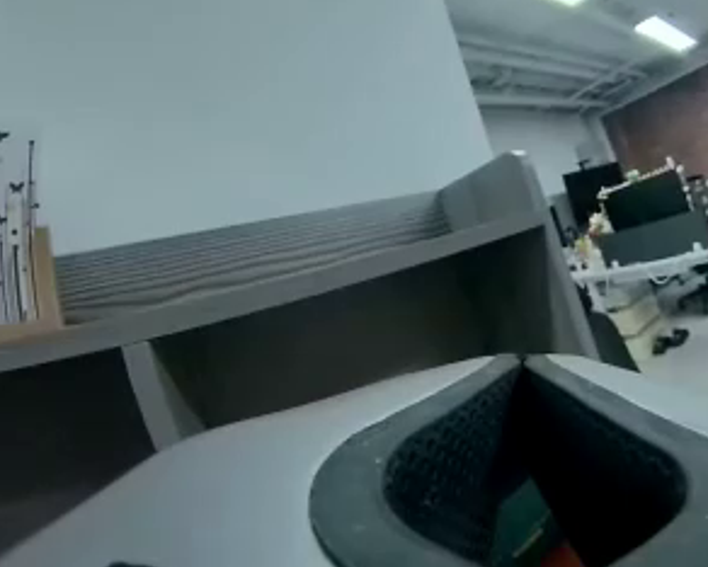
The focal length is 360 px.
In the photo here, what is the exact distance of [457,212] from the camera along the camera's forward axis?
0.329 meters

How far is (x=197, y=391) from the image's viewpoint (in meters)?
0.291

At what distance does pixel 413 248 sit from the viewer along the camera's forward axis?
0.710 feet

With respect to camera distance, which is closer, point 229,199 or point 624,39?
point 229,199

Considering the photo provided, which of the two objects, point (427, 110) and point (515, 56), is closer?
point (427, 110)

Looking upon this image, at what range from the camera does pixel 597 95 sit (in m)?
3.526

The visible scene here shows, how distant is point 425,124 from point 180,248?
27.0 centimetres

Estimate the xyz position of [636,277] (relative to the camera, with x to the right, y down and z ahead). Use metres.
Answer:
(1.853, 0.063, 2.012)

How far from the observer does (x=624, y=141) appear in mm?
3757

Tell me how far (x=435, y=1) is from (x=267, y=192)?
1.162 feet

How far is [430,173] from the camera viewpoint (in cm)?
37.9

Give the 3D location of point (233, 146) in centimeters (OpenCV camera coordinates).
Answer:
(-10.7, -10.9, 31.4)

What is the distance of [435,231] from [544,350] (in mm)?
146

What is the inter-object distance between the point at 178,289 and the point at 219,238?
49 mm

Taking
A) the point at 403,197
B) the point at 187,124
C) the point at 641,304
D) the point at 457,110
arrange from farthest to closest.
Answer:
the point at 641,304 > the point at 457,110 > the point at 403,197 > the point at 187,124

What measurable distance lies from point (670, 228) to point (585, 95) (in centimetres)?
287.2

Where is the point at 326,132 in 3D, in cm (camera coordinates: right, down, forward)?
(-3.3, -14.0, 34.2)

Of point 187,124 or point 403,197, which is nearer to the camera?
point 187,124

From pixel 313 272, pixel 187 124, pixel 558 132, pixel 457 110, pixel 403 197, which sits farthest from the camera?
pixel 558 132

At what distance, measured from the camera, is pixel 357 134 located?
1.158ft

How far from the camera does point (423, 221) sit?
345 mm

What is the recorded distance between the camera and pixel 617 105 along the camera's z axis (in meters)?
3.639

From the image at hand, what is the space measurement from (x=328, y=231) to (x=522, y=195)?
0.166m
